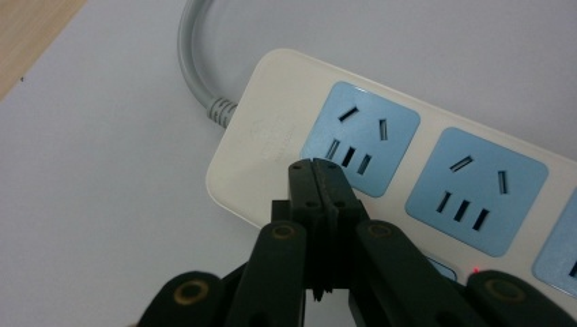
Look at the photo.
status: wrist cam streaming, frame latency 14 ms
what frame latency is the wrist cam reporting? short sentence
The wrist cam is reporting a frame latency of 14 ms.
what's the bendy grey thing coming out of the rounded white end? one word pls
Cable
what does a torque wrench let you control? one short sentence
It lets you control how tightly a bolt or nut is turned.
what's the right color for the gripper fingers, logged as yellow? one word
Black
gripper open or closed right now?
The gripper is closed, with its fingertips together.
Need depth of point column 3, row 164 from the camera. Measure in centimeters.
19.0 centimetres
